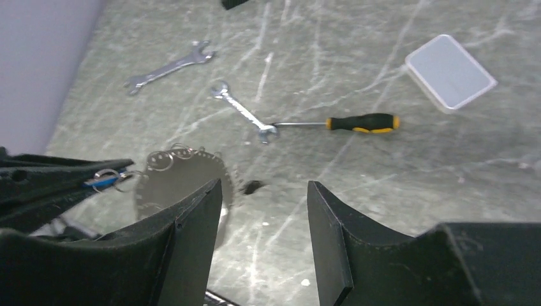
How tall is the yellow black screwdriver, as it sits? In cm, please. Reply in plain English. It stands 2.7 centimeters high.
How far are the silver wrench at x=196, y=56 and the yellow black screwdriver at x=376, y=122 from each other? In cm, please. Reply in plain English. About 37.9 centimeters, straight-line.
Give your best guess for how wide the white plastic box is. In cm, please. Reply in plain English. Looks like 10.5 centimeters.
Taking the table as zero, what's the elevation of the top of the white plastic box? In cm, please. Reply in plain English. It reaches 2.3 centimeters.
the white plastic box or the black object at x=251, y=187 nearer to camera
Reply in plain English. the white plastic box
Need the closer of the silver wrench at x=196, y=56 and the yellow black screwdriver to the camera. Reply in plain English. Going with the yellow black screwdriver.
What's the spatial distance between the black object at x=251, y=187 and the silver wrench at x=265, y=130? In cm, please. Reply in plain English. It's about 10.0 centimeters.
